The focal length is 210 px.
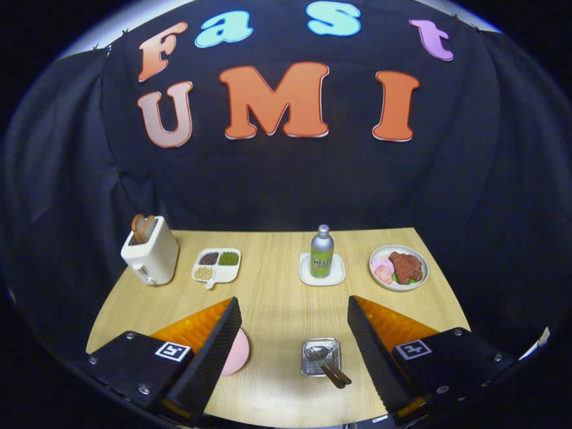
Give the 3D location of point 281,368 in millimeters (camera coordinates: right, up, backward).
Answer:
(-14, -390, -344)

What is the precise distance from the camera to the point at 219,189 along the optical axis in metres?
0.82

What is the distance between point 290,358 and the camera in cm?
36.9

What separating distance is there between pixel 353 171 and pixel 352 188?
7.9 centimetres

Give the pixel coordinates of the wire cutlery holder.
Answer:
(321, 357)

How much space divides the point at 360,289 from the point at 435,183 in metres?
0.56

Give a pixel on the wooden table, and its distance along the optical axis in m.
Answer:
(277, 297), 0.535 m

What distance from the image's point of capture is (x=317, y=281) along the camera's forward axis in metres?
0.57

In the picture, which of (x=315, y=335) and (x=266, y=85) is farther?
(x=266, y=85)

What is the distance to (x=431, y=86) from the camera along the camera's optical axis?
451 millimetres

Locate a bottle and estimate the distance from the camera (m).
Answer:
(321, 251), 0.506 m

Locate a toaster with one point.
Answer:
(151, 251)

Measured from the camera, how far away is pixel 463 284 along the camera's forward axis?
0.70m

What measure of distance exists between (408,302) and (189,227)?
38.99 inches

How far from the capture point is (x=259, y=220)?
0.89 meters

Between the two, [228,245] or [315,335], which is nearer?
[315,335]

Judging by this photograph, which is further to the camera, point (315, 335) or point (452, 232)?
point (452, 232)

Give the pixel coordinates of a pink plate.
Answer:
(238, 352)

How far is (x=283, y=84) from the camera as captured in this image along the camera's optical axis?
0.54 m

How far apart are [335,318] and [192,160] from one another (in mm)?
786

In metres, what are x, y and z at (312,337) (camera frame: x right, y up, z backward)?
(0.059, -0.333, -0.418)

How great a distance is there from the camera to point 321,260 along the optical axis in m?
0.52
